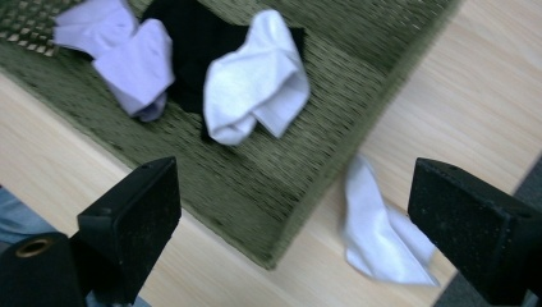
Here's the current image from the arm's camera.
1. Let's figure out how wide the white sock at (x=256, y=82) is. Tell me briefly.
The white sock at (x=256, y=82): about 0.13 m.
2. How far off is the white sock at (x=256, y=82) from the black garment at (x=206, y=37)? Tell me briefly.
I get 0.09 m.
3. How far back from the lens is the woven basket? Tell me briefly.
The woven basket sits about 0.33 m away.
